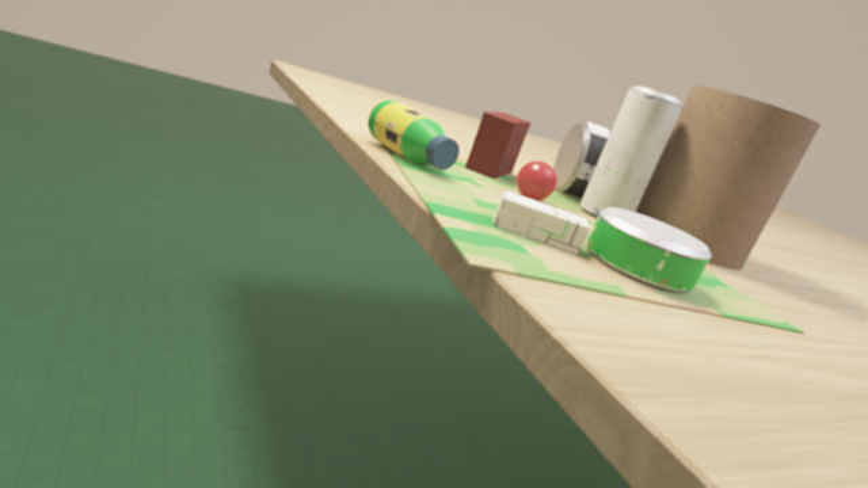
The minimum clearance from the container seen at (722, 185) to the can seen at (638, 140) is 10mm.
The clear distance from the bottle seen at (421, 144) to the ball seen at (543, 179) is 65mm.
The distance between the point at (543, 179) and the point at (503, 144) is 74mm.
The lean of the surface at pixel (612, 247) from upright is 0°.
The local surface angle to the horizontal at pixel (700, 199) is 90°.
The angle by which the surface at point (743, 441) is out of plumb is 90°.
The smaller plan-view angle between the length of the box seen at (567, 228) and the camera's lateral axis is 8°.
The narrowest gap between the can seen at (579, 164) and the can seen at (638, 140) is 7mm.
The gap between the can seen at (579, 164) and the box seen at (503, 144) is 47mm.
